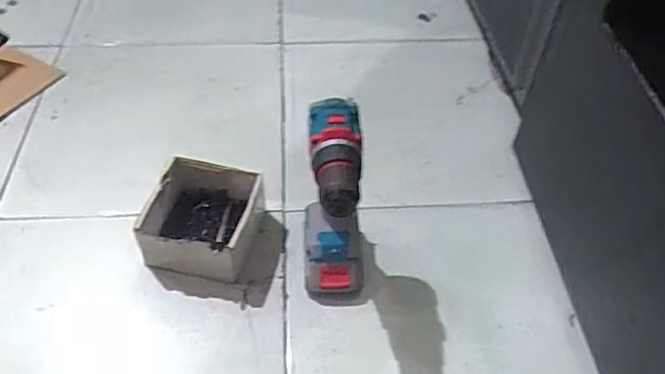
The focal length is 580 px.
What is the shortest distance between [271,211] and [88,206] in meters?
0.261

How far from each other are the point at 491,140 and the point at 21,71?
2.553 feet

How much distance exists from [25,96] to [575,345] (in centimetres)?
91.5

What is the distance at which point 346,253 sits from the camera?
713 mm

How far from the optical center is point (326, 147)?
1.915 ft

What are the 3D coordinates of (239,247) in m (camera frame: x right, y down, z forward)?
(-0.121, 0.080, 0.758)

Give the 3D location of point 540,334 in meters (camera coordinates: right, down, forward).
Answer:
(0.250, 0.177, 0.695)

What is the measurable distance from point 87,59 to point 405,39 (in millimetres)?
565

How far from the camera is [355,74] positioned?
1.045m

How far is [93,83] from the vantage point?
3.312ft

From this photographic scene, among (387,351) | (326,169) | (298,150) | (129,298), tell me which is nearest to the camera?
(326,169)

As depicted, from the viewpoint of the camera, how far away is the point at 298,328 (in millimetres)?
704

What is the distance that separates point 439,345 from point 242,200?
12.39 inches

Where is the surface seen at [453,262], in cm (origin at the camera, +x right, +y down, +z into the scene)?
(16.2, 10.2, 77.5)

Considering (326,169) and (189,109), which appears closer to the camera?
(326,169)

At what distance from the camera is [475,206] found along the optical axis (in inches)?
33.06

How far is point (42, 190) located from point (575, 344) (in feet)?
2.487

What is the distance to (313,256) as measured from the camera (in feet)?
2.352

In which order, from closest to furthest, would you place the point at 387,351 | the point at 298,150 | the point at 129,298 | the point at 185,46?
the point at 387,351, the point at 129,298, the point at 298,150, the point at 185,46

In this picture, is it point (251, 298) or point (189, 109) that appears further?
point (189, 109)

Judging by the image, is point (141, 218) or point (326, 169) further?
point (141, 218)

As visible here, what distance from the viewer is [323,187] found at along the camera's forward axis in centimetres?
56.6

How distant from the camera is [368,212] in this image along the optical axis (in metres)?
0.817
